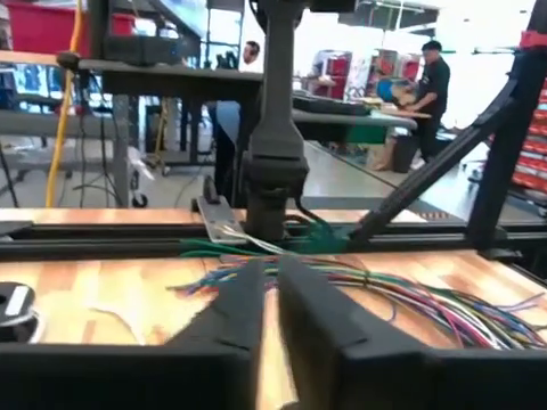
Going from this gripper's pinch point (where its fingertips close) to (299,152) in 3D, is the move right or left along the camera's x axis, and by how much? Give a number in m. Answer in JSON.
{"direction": "right", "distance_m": 0.032}

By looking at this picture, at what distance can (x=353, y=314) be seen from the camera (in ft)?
0.228

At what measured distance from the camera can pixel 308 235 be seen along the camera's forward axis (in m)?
0.547

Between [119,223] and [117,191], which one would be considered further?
[117,191]

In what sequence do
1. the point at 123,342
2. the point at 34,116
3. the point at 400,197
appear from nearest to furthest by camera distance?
the point at 123,342, the point at 400,197, the point at 34,116

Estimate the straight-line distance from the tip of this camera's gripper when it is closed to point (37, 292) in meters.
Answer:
0.369

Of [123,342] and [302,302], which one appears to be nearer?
[302,302]

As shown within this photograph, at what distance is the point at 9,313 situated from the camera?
0.285 metres

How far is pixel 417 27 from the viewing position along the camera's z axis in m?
4.472

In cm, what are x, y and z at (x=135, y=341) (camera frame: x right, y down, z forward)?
(-12.6, 12.4, 32.3)

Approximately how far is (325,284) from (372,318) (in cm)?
1.7

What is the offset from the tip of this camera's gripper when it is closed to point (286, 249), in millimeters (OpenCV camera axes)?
(17, 43, 410)

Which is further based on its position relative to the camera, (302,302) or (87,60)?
(87,60)

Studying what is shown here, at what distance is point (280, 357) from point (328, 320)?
290 mm

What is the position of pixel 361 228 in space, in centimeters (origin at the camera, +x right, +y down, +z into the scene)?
(12.8, 3.4, 55.6)

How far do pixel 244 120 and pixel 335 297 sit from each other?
801 mm

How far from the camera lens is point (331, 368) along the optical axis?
0.214 ft

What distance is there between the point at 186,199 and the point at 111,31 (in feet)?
6.844

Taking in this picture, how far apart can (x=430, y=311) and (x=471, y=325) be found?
42 mm

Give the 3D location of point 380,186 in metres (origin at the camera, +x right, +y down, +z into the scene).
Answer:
(1.015, -0.180, 3.668)

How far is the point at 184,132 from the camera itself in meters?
3.610

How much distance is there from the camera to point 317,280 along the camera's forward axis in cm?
8.6

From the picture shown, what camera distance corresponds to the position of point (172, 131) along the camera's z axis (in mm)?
3633

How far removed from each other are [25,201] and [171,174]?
1270 mm

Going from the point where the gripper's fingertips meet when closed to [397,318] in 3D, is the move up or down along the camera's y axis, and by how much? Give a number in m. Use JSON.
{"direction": "down", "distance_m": 0.104}

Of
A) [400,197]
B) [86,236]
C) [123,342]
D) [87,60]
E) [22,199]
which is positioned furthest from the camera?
[22,199]

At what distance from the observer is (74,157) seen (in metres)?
2.006
